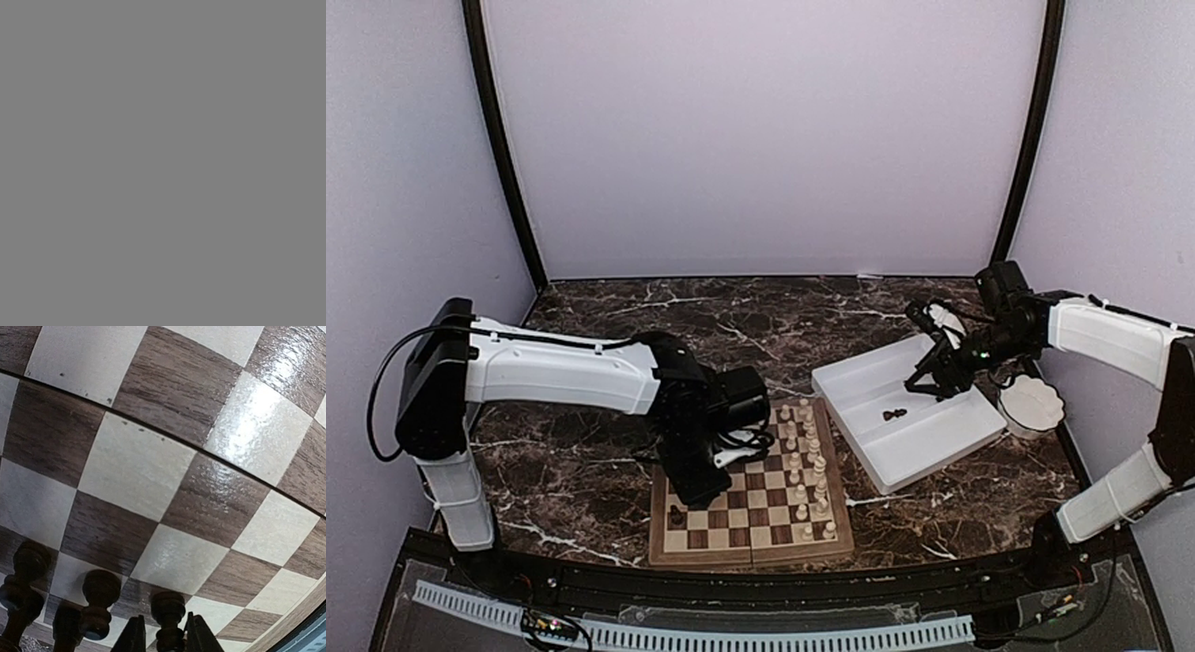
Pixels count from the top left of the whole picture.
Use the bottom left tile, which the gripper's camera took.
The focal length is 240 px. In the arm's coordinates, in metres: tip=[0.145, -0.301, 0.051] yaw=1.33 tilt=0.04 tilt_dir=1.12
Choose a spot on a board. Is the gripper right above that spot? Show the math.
Board: at (139, 464)
Spot straight below the gripper: (166, 626)
Offset right in the picture ≈ -0.007 m
Offset up in the picture ≈ 0.066 m
Picture right, in the arm's axes = (cos(yaw), sin(yaw)) = (cos(1.33), sin(1.33)) = (0.238, 0.971)
Picture up, in the arm's axes = (-sin(yaw), cos(yaw)) = (-0.971, 0.238)
Move = offset right * picture right + offset up * picture up = -0.007 * (0.238, 0.971) + 0.066 * (-0.971, 0.238) = (-0.066, 0.009) m
New position = tip + move = (0.145, -0.301) + (-0.066, 0.009) = (0.079, -0.292) m
Length of the move = sqrt((-0.066)^2 + 0.009^2) = 0.067 m
Lined up (within 0.02 m)? 0.067 >= 0.02, so no
